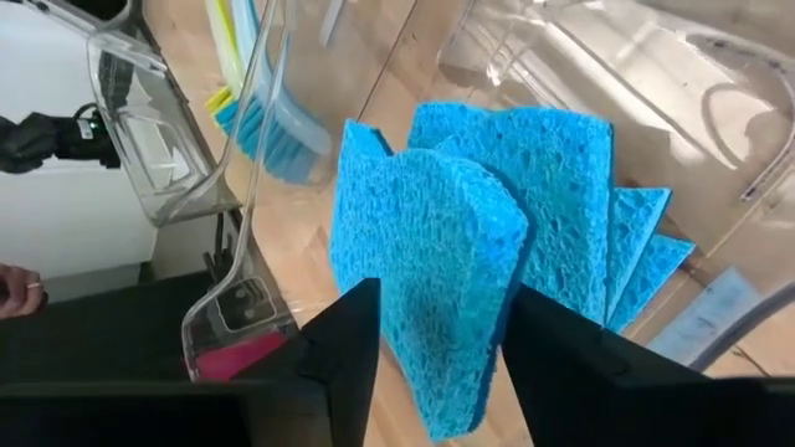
- the blue sponge located at x=431, y=229 in-plane TCP correction: left 0.2 inches, then up 0.7 inches
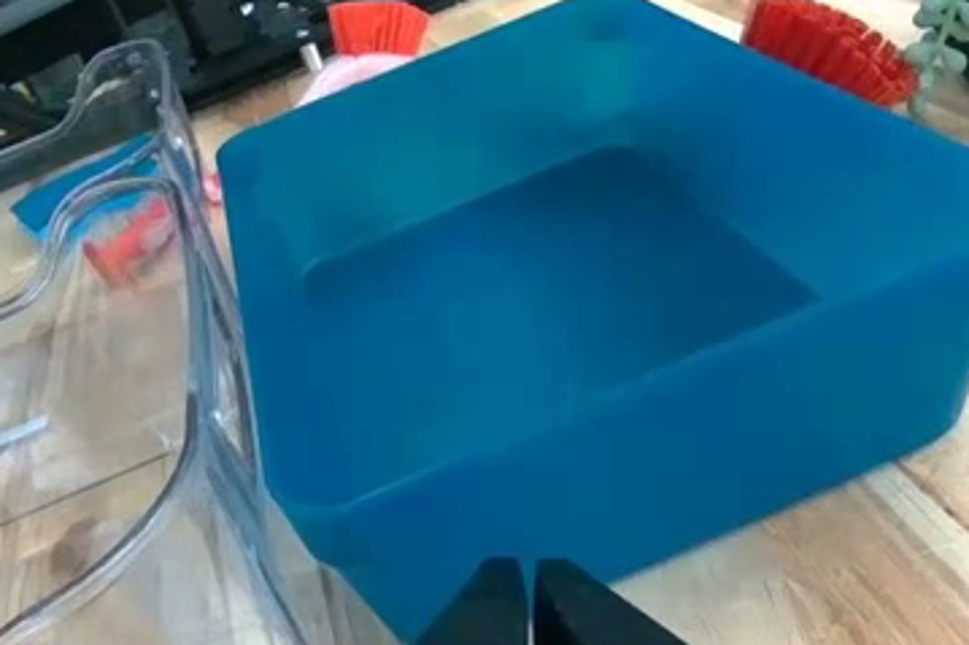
- the brush located at x=800, y=31 in-plane TCP correction: right 5.2 inches, then up 3.5 inches
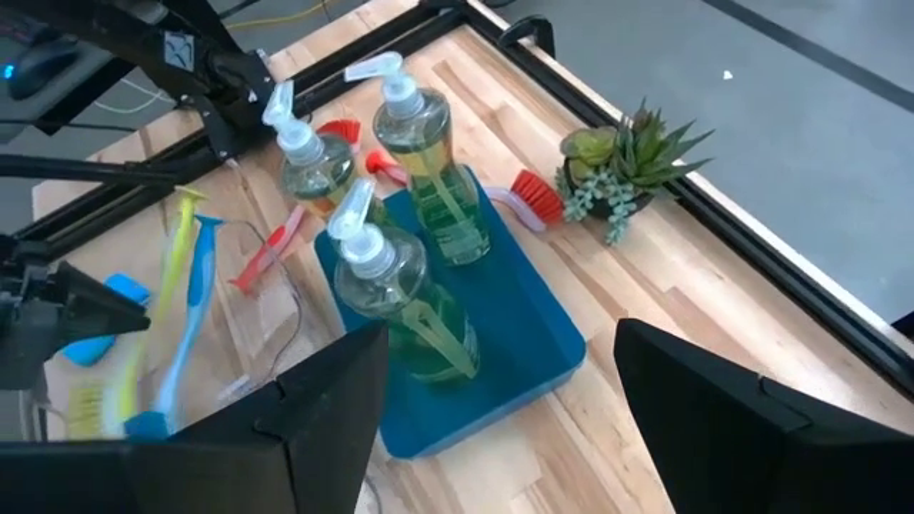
- the teal tray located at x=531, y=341 in-plane TCP correction: right 2.1 inches, then down 7.2 inches
